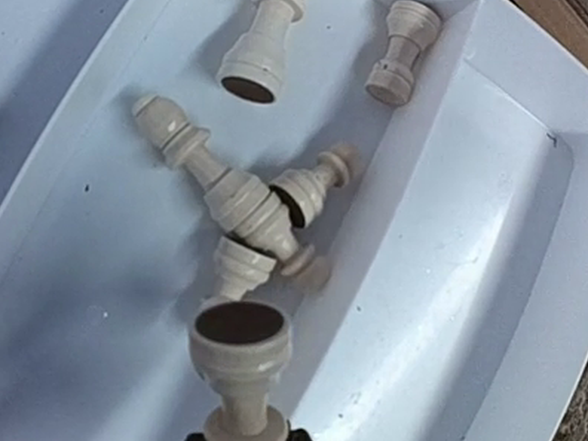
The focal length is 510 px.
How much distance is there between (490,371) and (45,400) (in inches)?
5.67

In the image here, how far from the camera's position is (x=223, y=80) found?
133 millimetres

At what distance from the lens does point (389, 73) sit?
14.5 centimetres

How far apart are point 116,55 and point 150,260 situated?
0.056 meters

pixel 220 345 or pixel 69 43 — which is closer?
pixel 220 345

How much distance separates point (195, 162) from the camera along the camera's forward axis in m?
0.130

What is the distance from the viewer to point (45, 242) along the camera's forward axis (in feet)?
0.417

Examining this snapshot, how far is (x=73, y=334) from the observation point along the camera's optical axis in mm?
129

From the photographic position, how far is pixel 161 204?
5.38 inches

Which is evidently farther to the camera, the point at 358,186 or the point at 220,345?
the point at 358,186

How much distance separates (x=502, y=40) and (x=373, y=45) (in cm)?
4.2

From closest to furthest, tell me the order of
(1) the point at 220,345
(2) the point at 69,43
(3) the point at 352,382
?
(1) the point at 220,345 → (2) the point at 69,43 → (3) the point at 352,382

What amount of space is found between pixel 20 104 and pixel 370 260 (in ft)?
0.340

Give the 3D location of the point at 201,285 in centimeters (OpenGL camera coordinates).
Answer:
(-2.6, -1.8, -13.9)

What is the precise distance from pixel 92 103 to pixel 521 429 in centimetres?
16.0

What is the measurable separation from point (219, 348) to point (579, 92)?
14.4 cm

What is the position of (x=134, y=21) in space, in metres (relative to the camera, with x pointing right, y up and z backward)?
(-0.040, 0.050, -0.118)

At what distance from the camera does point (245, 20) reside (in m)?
0.145

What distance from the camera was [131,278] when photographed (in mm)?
134

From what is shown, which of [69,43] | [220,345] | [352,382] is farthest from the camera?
[352,382]

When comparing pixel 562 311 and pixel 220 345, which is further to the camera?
pixel 562 311

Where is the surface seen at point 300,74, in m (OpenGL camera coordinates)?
(0.002, 0.044, -0.149)

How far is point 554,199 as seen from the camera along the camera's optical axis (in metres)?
0.177
